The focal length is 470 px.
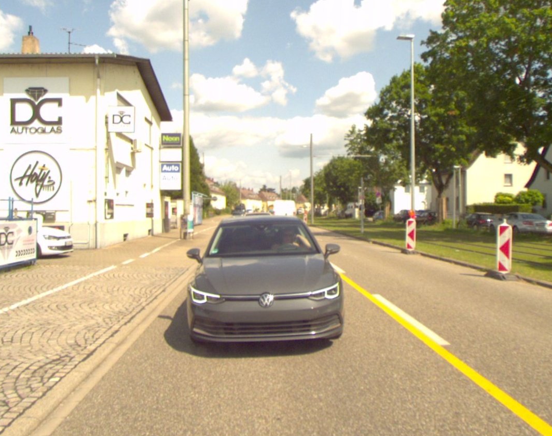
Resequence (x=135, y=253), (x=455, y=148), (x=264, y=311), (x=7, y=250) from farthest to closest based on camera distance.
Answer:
(x=455, y=148) → (x=135, y=253) → (x=7, y=250) → (x=264, y=311)

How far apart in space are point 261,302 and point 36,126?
16059mm

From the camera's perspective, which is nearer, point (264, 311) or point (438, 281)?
point (264, 311)

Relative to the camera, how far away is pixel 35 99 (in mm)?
17276

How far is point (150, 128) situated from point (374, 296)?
2017 centimetres

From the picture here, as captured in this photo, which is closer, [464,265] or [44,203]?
[464,265]

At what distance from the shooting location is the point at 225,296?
498 centimetres

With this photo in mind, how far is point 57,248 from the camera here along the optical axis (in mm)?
14085

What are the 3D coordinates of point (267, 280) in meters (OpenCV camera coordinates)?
(-0.11, 0.70, 5.31)

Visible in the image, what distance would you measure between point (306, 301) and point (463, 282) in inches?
284

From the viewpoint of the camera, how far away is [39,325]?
6606 mm

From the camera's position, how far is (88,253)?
55.9 ft

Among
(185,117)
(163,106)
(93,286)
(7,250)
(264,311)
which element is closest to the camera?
(264,311)

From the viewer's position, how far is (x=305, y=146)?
173 feet

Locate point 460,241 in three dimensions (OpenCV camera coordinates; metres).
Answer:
(9.33, 1.17, 24.61)

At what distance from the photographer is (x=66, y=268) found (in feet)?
42.1

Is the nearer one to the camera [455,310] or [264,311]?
[264,311]

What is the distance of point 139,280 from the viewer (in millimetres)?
10871

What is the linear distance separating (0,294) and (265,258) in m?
5.28

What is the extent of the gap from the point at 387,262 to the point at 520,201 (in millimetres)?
36517

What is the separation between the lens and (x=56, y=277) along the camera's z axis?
11.1 m

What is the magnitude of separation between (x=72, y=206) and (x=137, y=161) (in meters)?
5.52

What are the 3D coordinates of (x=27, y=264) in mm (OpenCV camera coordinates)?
(-6423, 1203, 11873)
